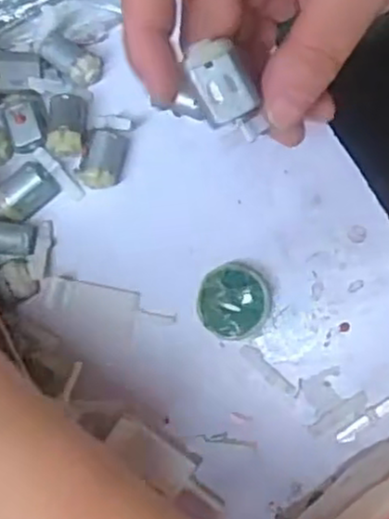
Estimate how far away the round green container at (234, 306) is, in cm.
33.0
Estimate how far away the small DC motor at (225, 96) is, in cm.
23.3
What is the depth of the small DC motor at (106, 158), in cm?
34.2
